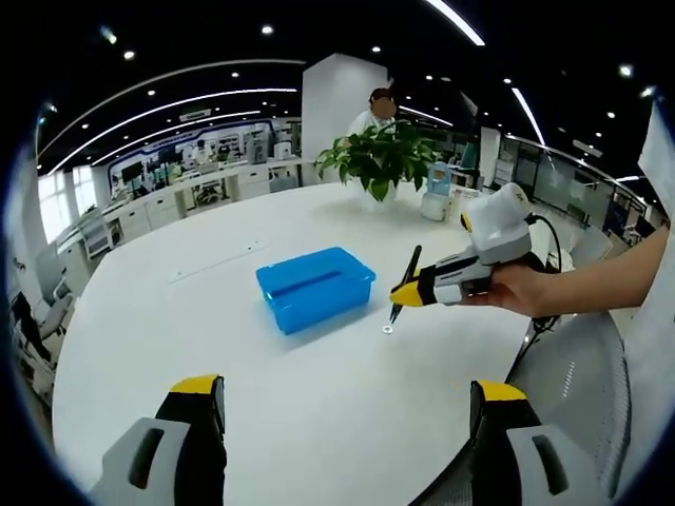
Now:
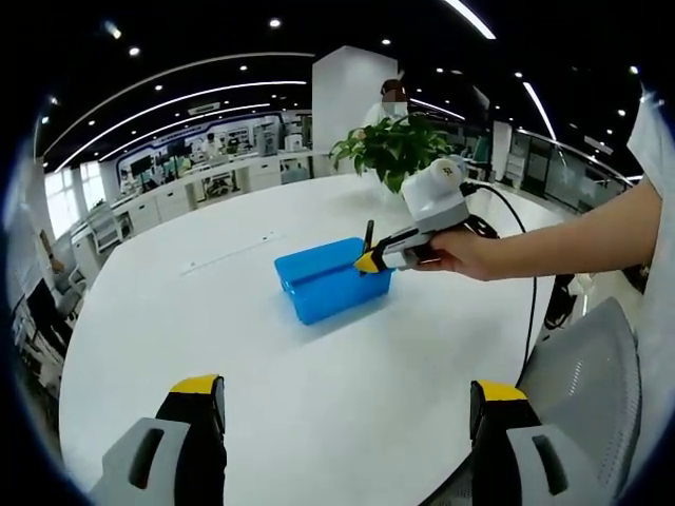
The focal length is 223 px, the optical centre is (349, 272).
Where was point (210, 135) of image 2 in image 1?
[201, 142]
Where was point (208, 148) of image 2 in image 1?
[198, 155]
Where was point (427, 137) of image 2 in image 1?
[412, 145]
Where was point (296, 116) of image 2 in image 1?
[287, 124]
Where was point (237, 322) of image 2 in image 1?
[221, 331]
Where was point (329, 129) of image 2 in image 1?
[319, 136]
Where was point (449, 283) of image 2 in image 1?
hidden
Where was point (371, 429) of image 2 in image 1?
[350, 437]
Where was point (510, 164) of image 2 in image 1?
[499, 170]
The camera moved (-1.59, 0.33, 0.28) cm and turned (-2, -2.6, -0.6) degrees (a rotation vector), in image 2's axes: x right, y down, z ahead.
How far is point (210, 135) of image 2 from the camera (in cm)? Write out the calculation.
In image 1: (201, 142)
Lens distortion: too large to triangulate
Estimated depth ≈ 330.8 cm
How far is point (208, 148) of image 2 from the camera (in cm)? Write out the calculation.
In image 1: (198, 155)
Lens distortion: too large to triangulate
Estimated depth ≈ 342.2 cm
